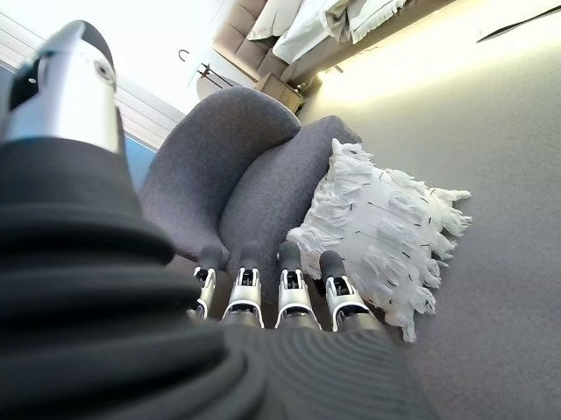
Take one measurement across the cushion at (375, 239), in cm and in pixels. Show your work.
Real size ≈ 37.3 cm
Edge pixels: (308, 209), (438, 267)
Size in the image = √((438 - 308)² + (267 - 209)²) = 142 px
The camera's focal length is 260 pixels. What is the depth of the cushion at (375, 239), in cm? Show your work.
Depth = focal length × real size / size in the image = 260 × 37.3 / 142 = 68.3 cm
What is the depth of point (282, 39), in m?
2.006
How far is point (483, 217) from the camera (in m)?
0.675
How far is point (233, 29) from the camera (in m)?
2.093
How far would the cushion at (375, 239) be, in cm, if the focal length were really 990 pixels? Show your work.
Depth = focal length × real size / size in the image = 990 × 37.3 / 142 = 260.0 cm
